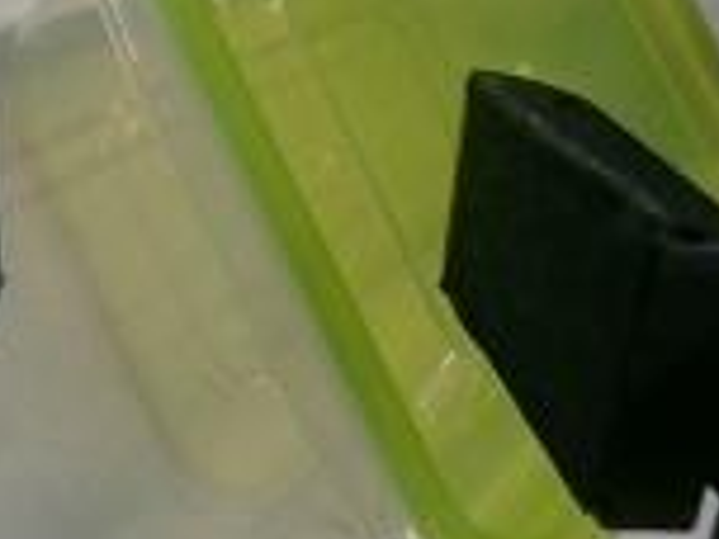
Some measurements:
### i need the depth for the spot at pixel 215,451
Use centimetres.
Approximately 16.2 cm.

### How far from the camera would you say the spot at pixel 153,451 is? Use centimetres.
About 15.2 cm from the camera.

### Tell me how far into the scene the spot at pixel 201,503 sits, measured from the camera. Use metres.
Roughly 0.156 m.

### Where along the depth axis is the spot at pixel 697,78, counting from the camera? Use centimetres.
About 21.6 cm from the camera.

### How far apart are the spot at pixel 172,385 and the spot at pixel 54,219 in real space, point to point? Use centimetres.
Close to 3.2 cm.

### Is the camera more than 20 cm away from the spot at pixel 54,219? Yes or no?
No.

